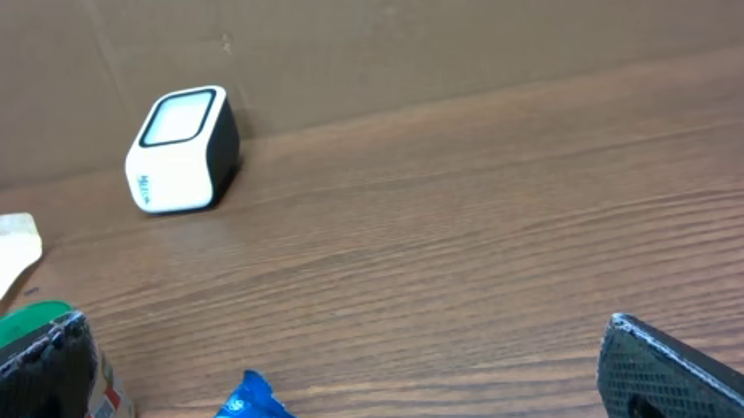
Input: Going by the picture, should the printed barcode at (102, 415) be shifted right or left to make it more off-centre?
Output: left
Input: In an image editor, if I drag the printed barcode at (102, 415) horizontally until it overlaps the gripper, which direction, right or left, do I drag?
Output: right
